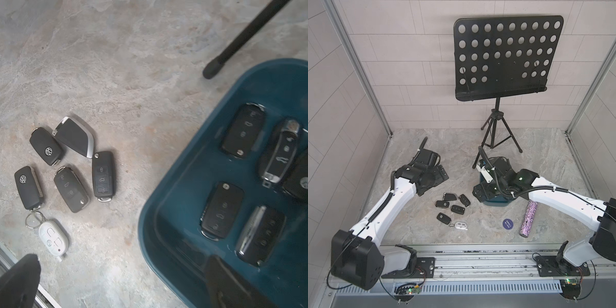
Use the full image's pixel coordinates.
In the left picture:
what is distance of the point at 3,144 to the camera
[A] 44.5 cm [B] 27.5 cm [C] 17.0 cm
[B]
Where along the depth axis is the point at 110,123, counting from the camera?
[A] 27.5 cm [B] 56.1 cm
[A]
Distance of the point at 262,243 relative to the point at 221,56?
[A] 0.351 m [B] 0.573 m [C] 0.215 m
[C]
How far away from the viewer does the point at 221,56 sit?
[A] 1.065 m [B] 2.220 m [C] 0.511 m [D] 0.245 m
[D]
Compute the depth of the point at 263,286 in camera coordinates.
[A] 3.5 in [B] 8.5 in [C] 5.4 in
[B]
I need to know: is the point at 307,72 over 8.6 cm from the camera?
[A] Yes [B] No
[A]
